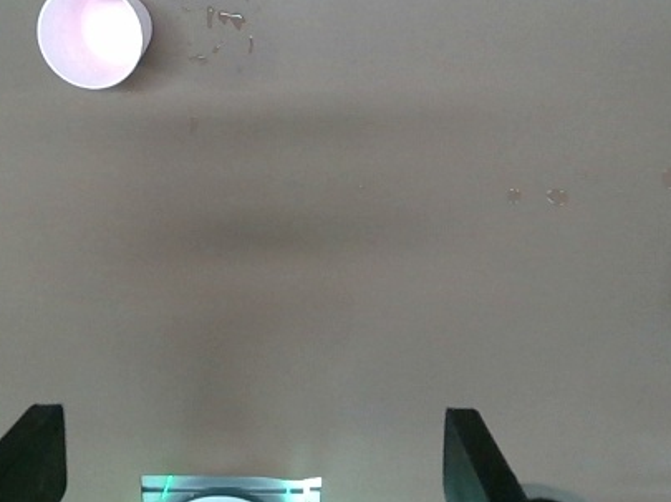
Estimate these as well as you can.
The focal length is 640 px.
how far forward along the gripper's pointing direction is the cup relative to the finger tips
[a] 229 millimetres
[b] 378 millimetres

b

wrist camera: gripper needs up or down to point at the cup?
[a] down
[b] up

b

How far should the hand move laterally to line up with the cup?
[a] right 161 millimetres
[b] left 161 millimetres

b

